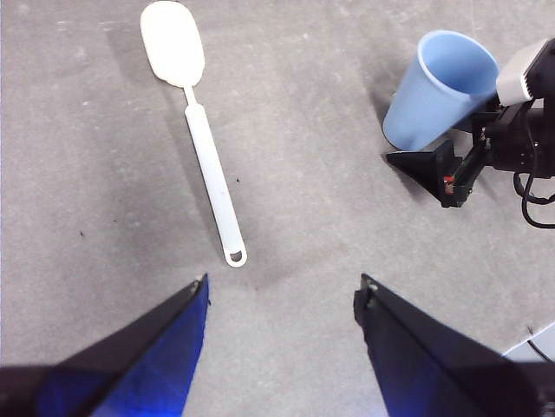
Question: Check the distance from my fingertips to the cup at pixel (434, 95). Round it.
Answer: 31 cm

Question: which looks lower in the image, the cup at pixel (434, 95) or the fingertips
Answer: the fingertips

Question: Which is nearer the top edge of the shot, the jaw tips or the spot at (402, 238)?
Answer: the spot at (402, 238)

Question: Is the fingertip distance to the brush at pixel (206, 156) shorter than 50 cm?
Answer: yep

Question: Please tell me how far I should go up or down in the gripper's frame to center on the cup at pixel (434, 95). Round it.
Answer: up: 4 cm

